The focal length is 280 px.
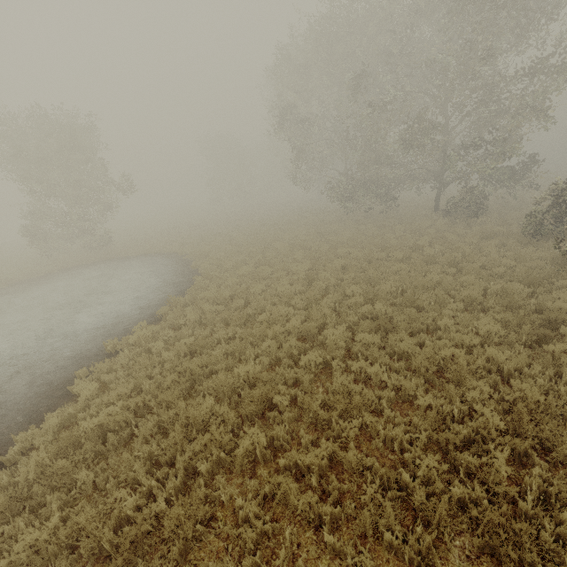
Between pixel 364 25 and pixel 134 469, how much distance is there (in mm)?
28829

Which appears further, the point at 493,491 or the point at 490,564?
the point at 493,491

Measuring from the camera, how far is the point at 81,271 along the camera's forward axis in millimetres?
21000

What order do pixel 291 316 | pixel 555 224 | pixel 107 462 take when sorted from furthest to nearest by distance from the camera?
pixel 555 224 > pixel 291 316 > pixel 107 462

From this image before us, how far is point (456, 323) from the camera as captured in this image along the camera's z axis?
847 cm

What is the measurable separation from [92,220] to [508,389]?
26.2 m

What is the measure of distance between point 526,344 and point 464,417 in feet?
10.1

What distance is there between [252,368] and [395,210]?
961 inches

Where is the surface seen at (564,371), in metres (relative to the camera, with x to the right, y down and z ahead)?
(5.93, 1.86, 5.98)

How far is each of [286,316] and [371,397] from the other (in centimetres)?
488

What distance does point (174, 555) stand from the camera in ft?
12.4

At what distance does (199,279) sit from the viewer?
14.5 metres

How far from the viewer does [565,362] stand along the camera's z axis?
602 cm

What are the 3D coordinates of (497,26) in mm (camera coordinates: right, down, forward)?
(10347, -12447, 13711)

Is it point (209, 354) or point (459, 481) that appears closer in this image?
point (459, 481)

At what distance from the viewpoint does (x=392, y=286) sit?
1047 centimetres

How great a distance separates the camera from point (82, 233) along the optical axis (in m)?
25.2

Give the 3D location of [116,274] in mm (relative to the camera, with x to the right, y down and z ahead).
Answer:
(-11284, -629, 19156)

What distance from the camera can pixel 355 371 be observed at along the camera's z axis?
6.69m

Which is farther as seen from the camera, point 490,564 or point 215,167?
point 215,167

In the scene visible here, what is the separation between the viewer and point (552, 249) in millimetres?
12508

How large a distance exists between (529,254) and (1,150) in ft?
112

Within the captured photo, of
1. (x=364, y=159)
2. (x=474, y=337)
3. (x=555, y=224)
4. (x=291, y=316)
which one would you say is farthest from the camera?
(x=364, y=159)
